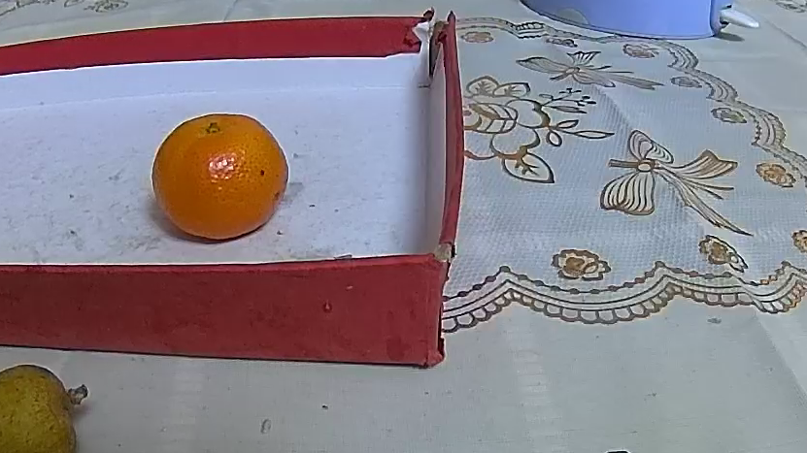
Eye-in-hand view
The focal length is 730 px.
What's the distance to the tray from the camera position? I'd say 17.6 cm.
Tell me the width of the tangerine in the real world. It measures about 4.3 cm.
How far into the scene is the tangerine, counting from the camera? It's roughly 21.3 cm from the lens.
